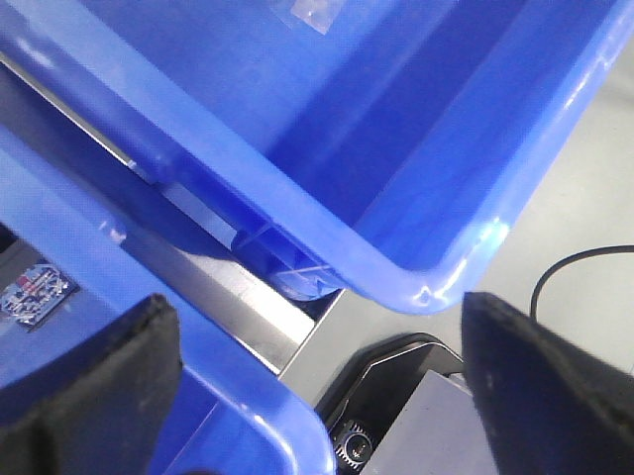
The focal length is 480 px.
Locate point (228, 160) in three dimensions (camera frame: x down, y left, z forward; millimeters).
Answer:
(-18, 30, 161)

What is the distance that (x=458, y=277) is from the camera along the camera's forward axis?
17.8 centimetres

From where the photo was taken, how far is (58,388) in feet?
0.23

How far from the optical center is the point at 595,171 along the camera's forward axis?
1289 millimetres

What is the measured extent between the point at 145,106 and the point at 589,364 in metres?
0.14

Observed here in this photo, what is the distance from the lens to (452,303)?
176 mm

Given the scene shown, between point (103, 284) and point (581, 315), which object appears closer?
point (103, 284)

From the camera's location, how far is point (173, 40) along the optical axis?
0.33 metres

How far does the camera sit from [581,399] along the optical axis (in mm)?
72

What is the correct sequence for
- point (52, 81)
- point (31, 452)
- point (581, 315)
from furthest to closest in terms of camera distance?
point (581, 315) → point (52, 81) → point (31, 452)

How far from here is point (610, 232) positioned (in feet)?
4.18

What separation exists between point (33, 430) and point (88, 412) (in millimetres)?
12

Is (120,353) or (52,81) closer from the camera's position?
(120,353)

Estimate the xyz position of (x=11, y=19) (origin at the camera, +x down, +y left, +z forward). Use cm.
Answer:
(-6.6, 10.3, 16.4)

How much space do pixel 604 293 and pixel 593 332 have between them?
0.10m

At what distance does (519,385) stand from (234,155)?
4.32 inches

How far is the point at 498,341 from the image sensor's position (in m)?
0.10

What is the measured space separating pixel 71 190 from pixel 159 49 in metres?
0.20

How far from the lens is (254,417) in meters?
0.15

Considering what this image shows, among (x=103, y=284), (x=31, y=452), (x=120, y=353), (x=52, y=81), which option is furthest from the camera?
(x=52, y=81)

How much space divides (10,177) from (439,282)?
141mm

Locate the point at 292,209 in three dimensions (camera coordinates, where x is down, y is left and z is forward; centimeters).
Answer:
(-0.2, 0.9, 16.4)

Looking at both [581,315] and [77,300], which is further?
[581,315]
